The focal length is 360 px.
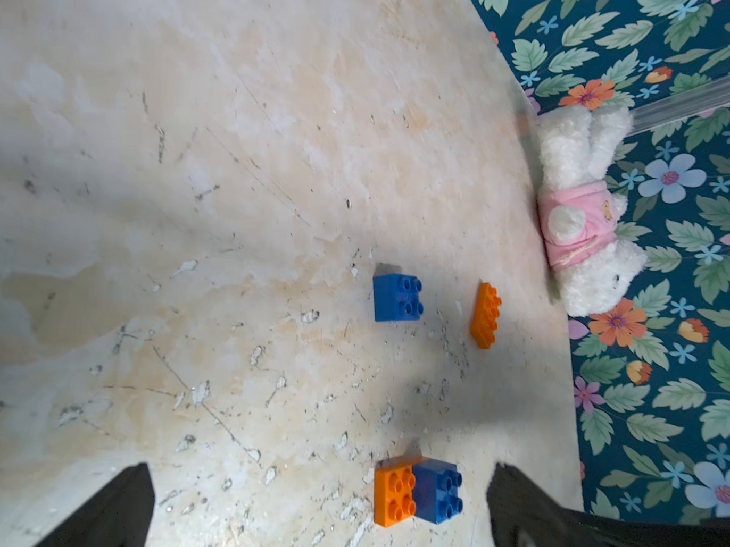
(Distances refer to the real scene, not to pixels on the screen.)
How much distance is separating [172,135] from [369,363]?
7.06 inches

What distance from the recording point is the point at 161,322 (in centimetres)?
14.8

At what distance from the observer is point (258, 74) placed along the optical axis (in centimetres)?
20.8

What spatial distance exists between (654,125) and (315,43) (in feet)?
2.595

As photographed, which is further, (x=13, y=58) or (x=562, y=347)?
(x=562, y=347)

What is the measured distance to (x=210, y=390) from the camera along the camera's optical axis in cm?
16.1

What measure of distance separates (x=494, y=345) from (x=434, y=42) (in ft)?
1.076

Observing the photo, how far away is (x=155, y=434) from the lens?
0.140m

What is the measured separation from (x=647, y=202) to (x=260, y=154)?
0.829m

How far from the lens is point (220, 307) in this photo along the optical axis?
0.559 ft

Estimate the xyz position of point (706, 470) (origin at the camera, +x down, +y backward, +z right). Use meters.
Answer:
(0.307, -0.652, 0.561)

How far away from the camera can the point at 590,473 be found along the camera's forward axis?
740 mm

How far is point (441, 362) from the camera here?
0.334 m

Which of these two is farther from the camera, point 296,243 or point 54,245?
point 296,243

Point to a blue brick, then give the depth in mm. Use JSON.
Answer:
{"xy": [439, 490], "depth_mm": 246}

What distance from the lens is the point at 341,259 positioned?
24.5 cm

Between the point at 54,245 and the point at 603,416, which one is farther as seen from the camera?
the point at 603,416

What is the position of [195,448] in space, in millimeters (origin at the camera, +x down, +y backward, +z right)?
(75, -152, -77)
